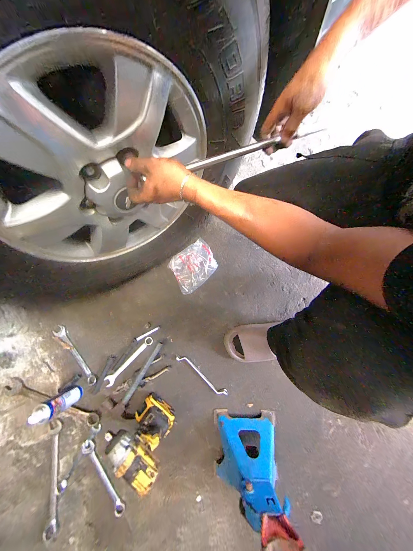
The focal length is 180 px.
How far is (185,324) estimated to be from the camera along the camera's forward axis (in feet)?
2.15

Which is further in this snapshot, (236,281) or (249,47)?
(236,281)

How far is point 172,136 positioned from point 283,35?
0.917 ft

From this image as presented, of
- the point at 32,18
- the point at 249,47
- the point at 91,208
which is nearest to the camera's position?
the point at 32,18

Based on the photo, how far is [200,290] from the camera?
0.69 m

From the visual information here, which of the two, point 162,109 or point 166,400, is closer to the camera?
point 162,109

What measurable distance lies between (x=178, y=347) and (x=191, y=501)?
1.650ft

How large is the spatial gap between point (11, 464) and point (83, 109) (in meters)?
1.03

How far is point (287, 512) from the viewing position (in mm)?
405

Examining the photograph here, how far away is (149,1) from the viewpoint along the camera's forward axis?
0.618 ft

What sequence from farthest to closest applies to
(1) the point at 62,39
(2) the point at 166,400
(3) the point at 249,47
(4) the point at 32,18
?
(2) the point at 166,400 > (3) the point at 249,47 > (1) the point at 62,39 > (4) the point at 32,18

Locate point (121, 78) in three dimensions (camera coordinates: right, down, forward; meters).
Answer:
(-0.116, -0.269, 0.245)

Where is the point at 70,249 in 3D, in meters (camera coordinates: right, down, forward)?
(-0.322, -0.062, 0.426)

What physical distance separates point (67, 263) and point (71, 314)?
34.4cm

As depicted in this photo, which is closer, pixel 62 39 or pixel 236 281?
pixel 62 39

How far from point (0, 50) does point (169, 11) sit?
17.6cm

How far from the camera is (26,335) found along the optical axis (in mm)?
674

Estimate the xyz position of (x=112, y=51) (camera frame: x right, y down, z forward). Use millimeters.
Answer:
(-113, -269, 216)

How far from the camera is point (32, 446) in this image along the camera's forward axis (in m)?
0.60

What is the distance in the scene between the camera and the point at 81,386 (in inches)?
24.65

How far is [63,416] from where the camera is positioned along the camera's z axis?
61.6 centimetres

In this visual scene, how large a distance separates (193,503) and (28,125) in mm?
1023

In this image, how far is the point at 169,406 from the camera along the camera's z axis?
58.4 cm
